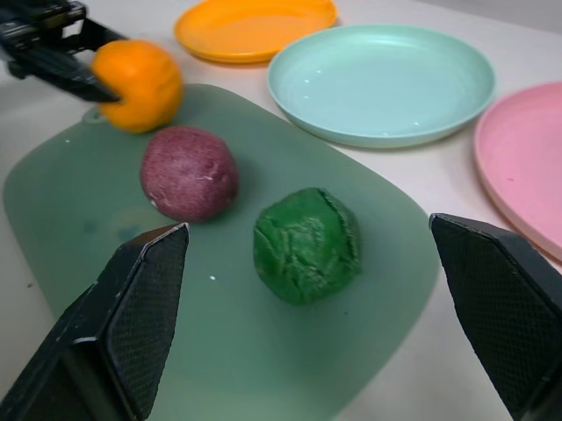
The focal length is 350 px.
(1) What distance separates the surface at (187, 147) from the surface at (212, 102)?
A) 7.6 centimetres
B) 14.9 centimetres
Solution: B
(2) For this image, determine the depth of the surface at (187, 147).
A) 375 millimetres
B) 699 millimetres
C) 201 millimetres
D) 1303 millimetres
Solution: C
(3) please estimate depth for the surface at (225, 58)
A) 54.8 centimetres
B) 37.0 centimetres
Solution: B
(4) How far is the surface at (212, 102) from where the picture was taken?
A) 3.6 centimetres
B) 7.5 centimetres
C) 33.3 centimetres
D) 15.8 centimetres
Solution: C
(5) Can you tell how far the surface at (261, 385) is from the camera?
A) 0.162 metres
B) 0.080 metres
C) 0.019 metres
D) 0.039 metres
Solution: A
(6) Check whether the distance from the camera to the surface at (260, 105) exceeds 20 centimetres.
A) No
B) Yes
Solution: B
